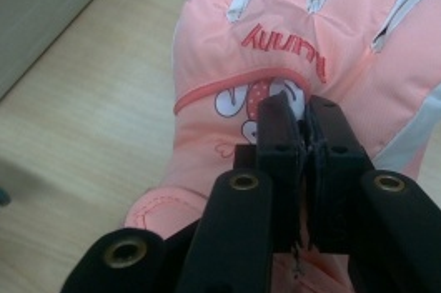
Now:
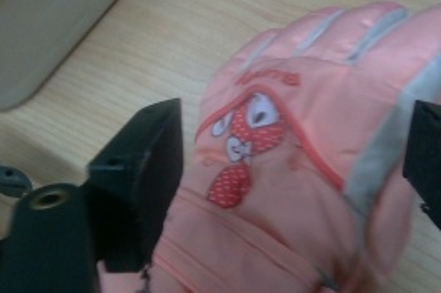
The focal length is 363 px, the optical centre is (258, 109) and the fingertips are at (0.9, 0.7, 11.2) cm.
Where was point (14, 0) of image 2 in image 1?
out of view
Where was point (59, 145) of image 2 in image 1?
[25, 158]
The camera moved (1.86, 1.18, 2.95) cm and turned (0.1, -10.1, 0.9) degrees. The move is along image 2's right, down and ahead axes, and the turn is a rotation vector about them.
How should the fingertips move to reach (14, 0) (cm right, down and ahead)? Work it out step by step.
In image 1: out of view, so can't triangulate
Estimated depth ≈ 20.9 cm
Right of the camera ≈ -14.3 cm
Down from the camera ≈ -6.3 cm
From the fingertips = (right, down, depth) - fingertips = (-14.3, -6.3, 20.9) - (0.9, 0.7, 11.2) = (-15.2, -7.0, 9.7) cm
If I closed now, would that point be between the fingertips? no
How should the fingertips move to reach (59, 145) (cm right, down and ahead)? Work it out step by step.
In image 1: (25, 158)
Lens distortion: small
Without the rotation = (25, 158) rotated by (-0.1, 10.1, -0.9) degrees = (108, 157)
Disparity in x = 108 - 59 = 49 px
Pixels from centre = 108 - 258 = -150 px
Depth = (focal length * move right - pixels from centre * move ahead) / disparity = (363 * 1.86 - (-150) * 2.95) / 49 = (675.18 - (-442.5)) / 49 = 1117.68 / 49 = 22.8 cm
Right of the camera = (x - centre x) * depth / focal length = (59 - 258) * 22.8 / 363 = -12.5 cm
Down from the camera = (y - centre y) * depth / focal length = (145 - 109) * 22.8 / 363 = 2.3 cm
From the fingertips = (right, down, depth) - fingertips = (-12.5, 2.3, 22.8) - (0.9, 0.7, 11.2) = (-13.4, 1.6, 11.6) cm
If I closed now, would that point be between the fingertips? no
